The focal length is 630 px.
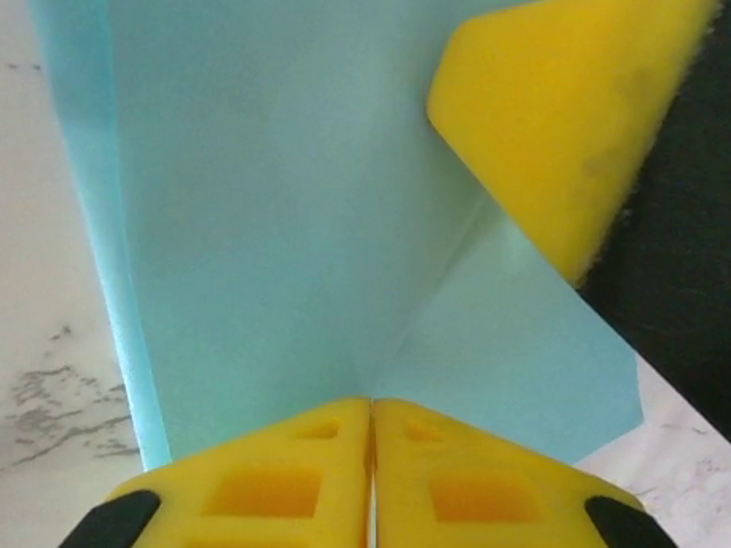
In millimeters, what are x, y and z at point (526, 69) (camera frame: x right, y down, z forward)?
(20, -25, 74)

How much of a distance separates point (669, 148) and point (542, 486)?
0.122 ft

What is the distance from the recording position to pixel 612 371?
142mm

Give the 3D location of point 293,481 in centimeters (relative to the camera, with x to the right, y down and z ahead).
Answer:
(-0.8, 2.3, 7.2)

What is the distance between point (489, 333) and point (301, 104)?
5.7 centimetres

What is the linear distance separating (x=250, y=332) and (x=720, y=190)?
0.200 feet

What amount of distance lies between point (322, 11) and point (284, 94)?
1.2 cm

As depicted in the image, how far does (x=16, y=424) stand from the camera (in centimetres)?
7.5

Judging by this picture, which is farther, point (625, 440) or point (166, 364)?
point (625, 440)

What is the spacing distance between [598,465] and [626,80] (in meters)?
0.111

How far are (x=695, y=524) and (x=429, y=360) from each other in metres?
0.131

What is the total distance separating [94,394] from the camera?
7.9 cm

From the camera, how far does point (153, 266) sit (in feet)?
0.257

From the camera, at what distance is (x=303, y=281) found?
9.2 centimetres

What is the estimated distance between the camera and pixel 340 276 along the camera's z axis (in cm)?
9.5

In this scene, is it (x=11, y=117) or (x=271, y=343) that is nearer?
(x=11, y=117)

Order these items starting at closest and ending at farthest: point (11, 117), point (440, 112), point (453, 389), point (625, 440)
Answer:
point (11, 117) < point (440, 112) < point (453, 389) < point (625, 440)

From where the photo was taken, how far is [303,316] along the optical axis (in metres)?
0.094

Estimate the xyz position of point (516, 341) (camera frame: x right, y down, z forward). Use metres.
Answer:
(0.029, 0.013, 0.121)

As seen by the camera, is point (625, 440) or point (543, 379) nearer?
point (543, 379)

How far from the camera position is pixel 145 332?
3.15 inches

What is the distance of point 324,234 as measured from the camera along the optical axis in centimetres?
9.1

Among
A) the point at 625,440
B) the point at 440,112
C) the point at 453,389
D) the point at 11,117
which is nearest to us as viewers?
the point at 11,117
